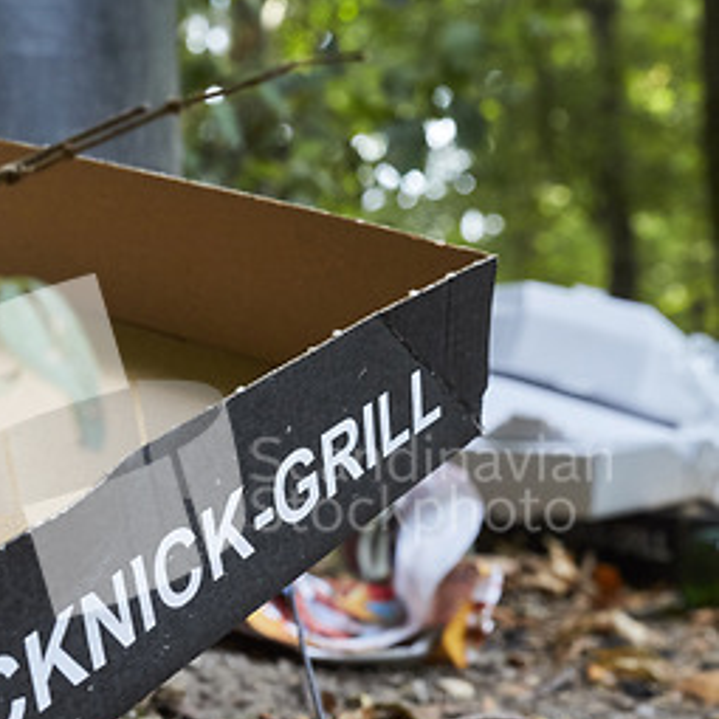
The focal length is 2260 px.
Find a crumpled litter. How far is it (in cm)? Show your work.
Pixel: (396, 582)
Opposite edges: (280, 644), (483, 520)
Apparent size = √((483 - 280)² + (644 - 520)²) = 238 px
True size ≈ 10.9 cm
Distance from the camera = focal length · true size / apparent size = 2260 · 10.9 / 238 = 103.5 cm
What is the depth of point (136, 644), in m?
0.624
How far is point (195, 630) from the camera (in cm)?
64.2
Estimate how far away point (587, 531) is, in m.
1.257
